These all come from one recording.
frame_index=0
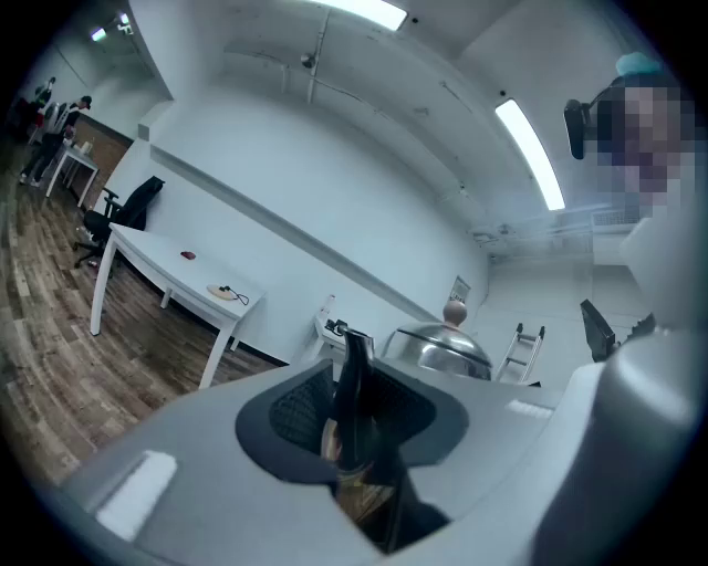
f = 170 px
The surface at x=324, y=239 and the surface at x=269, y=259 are 0.62 m apart.
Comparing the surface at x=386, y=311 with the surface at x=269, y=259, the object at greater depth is the surface at x=386, y=311.
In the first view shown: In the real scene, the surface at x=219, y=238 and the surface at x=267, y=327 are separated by 1.08 m, point to point.
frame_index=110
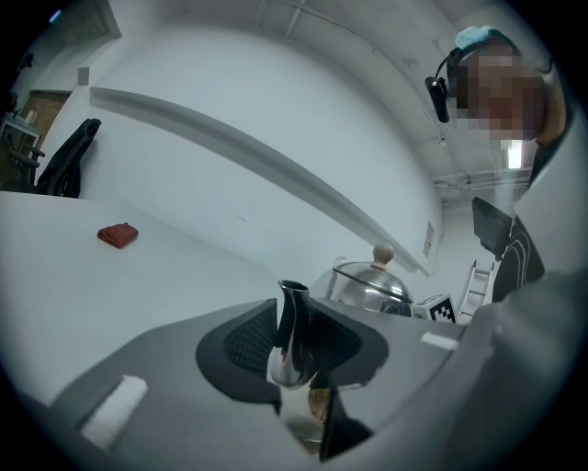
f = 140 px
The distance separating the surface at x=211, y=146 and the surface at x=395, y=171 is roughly 1.80 m.
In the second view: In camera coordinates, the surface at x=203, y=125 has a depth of 0.71 m.
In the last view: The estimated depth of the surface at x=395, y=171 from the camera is 1.29 m.
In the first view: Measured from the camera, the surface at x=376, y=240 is 1.86 m away.
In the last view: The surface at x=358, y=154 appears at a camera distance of 1.07 m.
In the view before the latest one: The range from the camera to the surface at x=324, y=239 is 1.66 m.
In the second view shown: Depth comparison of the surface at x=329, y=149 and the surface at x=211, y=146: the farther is the surface at x=329, y=149.
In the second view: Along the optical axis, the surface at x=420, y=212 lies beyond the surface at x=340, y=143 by 0.61 m.
